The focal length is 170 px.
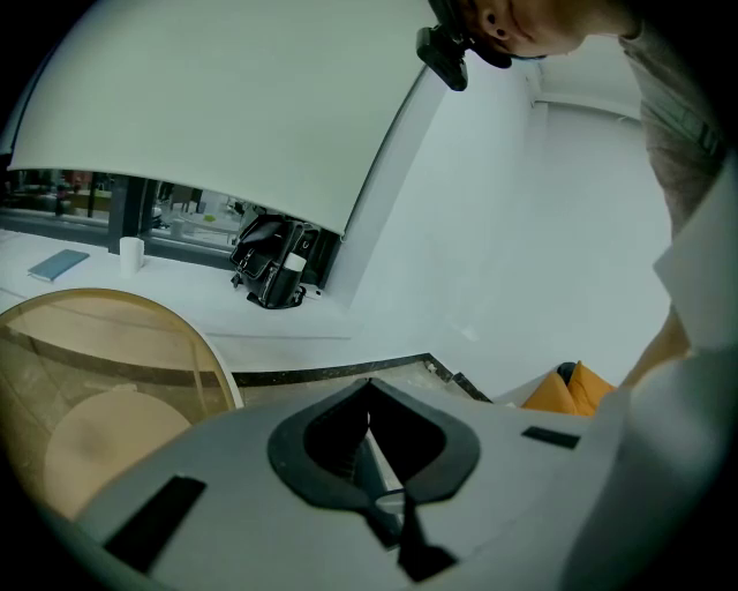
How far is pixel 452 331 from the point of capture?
1.397 m

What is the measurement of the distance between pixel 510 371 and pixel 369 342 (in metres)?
1.043

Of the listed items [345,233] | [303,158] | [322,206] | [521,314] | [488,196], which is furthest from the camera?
[521,314]

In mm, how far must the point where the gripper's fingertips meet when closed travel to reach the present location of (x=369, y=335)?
747

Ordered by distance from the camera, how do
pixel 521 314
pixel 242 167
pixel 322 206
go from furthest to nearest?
pixel 521 314 > pixel 322 206 > pixel 242 167

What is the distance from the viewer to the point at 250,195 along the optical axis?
0.468 metres

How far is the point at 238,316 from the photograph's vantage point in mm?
458

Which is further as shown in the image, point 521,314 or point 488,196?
point 521,314

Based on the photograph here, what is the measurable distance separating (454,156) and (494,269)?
0.973m

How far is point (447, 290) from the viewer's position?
3.464 ft

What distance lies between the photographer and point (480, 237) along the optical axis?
39.22 inches

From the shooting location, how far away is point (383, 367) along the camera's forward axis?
109.3cm

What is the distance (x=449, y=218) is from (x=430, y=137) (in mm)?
371

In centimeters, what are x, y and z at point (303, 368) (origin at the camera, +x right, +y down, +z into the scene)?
(-28.7, 33.0, 71.9)

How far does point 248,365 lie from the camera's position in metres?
0.556

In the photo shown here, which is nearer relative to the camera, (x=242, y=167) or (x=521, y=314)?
(x=242, y=167)

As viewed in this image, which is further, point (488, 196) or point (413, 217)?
point (488, 196)

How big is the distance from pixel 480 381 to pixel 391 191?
1.398m

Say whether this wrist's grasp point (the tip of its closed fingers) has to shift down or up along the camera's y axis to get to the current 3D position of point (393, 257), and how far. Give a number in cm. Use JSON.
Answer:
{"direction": "up", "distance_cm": 20.2}

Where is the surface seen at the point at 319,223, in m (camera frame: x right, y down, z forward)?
(-0.190, -0.283, 0.646)

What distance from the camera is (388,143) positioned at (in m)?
0.630

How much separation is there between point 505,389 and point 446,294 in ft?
2.745

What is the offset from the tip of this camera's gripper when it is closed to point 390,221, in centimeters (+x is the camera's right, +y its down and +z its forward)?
(7.1, -31.8, 48.1)

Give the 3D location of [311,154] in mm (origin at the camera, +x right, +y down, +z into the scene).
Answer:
(-200, -503, 506)

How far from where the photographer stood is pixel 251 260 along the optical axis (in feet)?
1.601

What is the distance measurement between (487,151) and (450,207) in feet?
1.509

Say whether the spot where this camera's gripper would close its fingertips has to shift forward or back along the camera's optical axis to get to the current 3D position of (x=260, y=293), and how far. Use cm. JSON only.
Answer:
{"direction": "forward", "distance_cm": 38.1}
